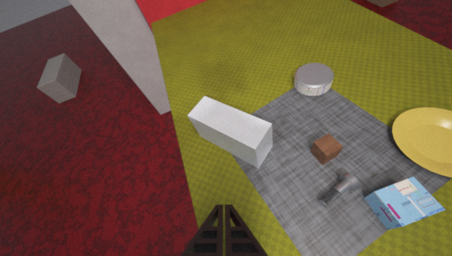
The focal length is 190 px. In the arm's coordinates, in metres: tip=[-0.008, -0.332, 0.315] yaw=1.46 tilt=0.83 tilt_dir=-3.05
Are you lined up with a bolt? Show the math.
Bolt: at (340, 189)
Spot straight below the gripper: (259, 241)
Error right in the picture ≈ 0.141 m
Error up in the picture ≈ 0.070 m
Picture right, in the arm's axes = (cos(yaw), sin(yaw)) = (cos(1.46), sin(1.46)) = (0.111, 0.994)
Picture up, in the arm's axes = (-sin(yaw), cos(yaw)) = (-0.994, 0.111)
Move = error right × picture right + error up × picture up = 0.141 × (0.111, 0.994) + 0.070 × (-0.994, 0.111) = (-0.054, 0.148) m
Goal = tip + move = (-0.008, -0.332) + (-0.054, 0.148) = (-0.062, -0.184) m
Distance to move = √((-0.054)² + 0.148²) = 0.158 m
Lined up (within 0.02 m)? 0.158 ≥ 0.02, so no
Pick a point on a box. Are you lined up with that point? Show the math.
Box: at (403, 203)
Spot straight below the gripper: (259, 241)
Error right in the picture ≈ 0.208 m
Error up in the picture ≈ 0.040 m
Picture right, in the arm's axes = (cos(yaw), sin(yaw)) = (cos(1.46), sin(1.46)) = (0.111, 0.994)
Picture up, in the arm's axes = (-sin(yaw), cos(yaw)) = (-0.994, 0.111)
Move = error right × picture right + error up × picture up = 0.208 × (0.111, 0.994) + 0.040 × (-0.994, 0.111) = (-0.017, 0.211) m
Goal = tip + move = (-0.008, -0.332) + (-0.017, 0.211) = (-0.025, -0.121) m
Distance to move = √((-0.017)² + 0.211²) = 0.212 m
Lined up (within 0.02 m)? 0.212 ≥ 0.02, so no
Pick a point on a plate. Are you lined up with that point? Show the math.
Plate: at (426, 137)
Spot straight below the gripper: (259, 241)
Error right in the picture ≈ 0.318 m
Error up in the picture ≈ 0.155 m
Picture right, in the arm's axes = (cos(yaw), sin(yaw)) = (cos(1.46), sin(1.46)) = (0.111, 0.994)
Picture up, in the arm's axes = (-sin(yaw), cos(yaw)) = (-0.994, 0.111)
Move = error right × picture right + error up × picture up = 0.318 × (0.111, 0.994) + 0.155 × (-0.994, 0.111) = (-0.119, 0.333) m
Goal = tip + move = (-0.008, -0.332) + (-0.119, 0.333) = (-0.127, 0.001) m
Distance to move = √((-0.119)² + 0.333²) = 0.354 m
Lined up (within 0.02 m)? 0.354 ≥ 0.02, so no
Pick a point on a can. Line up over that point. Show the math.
Can: at (313, 79)
Spot straight below the gripper: (259, 241)
Error right in the picture ≈ 0.159 m
Error up in the picture ≈ 0.316 m
Picture right, in the arm's axes = (cos(yaw), sin(yaw)) = (cos(1.46), sin(1.46)) = (0.111, 0.994)
Picture up, in the arm's axes = (-sin(yaw), cos(yaw)) = (-0.994, 0.111)
Move = error right × picture right + error up × picture up = 0.159 × (0.111, 0.994) + 0.316 × (-0.994, 0.111) = (-0.296, 0.193) m
Goal = tip + move = (-0.008, -0.332) + (-0.296, 0.193) = (-0.304, -0.139) m
Distance to move = √((-0.296)² + 0.193²) = 0.353 m
Lined up to begin with (within 0.02 m)? 0.353 ≥ 0.02, so no
